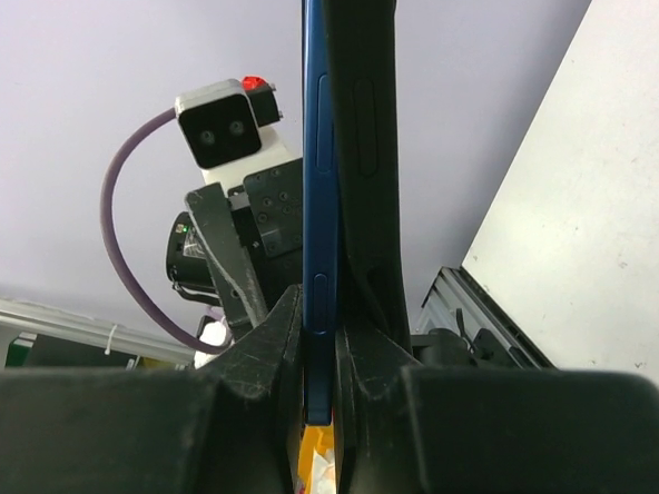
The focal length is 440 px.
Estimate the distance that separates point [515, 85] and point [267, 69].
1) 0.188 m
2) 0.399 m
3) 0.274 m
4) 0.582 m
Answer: 2) 0.399 m
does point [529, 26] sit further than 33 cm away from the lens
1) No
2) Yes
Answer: 2) Yes
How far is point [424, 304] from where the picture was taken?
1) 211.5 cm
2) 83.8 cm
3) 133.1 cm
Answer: 2) 83.8 cm
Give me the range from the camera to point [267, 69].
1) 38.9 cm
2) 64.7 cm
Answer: 2) 64.7 cm
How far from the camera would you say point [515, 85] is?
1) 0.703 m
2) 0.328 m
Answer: 1) 0.703 m
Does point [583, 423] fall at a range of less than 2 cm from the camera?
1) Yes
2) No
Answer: 2) No
